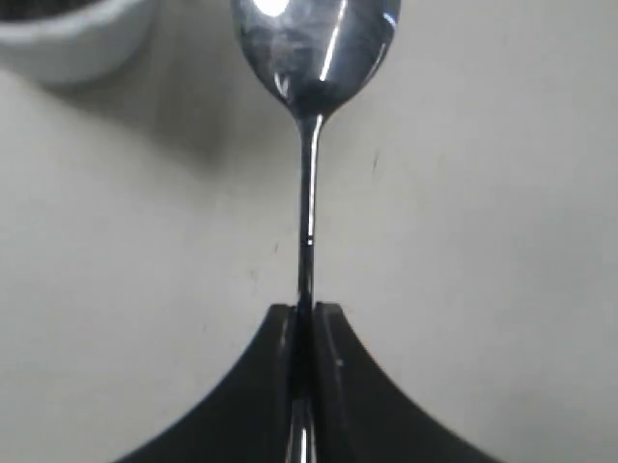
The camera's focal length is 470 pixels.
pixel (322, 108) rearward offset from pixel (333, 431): 45 millimeters.
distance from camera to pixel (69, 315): 221 millimeters.
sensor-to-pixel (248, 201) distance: 249 millimeters.
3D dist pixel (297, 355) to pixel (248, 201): 155 millimeters.
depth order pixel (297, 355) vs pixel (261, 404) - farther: Pixel (297, 355).
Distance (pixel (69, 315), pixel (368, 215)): 157 millimeters.
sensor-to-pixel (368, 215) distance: 263 millimeters.
